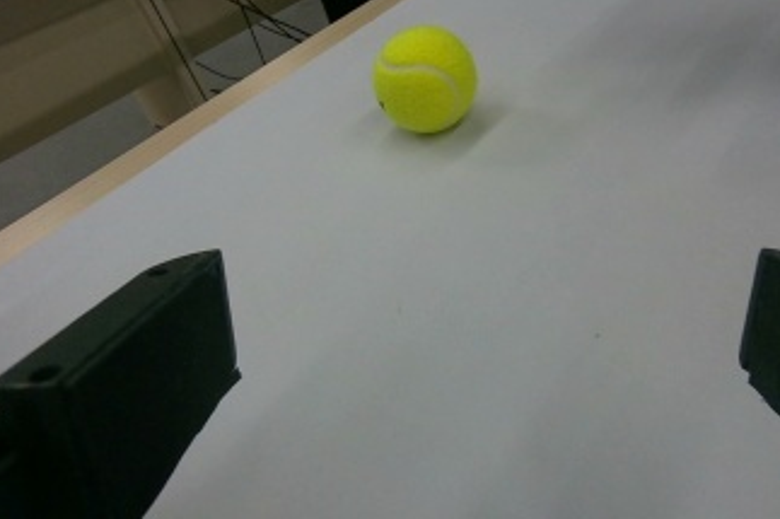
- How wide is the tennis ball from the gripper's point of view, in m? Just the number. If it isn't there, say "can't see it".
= 0.065
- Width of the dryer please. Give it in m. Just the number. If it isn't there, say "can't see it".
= can't see it
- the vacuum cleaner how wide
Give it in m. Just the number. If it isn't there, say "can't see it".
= can't see it
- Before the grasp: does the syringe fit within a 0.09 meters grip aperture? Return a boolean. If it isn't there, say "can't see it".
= can't see it
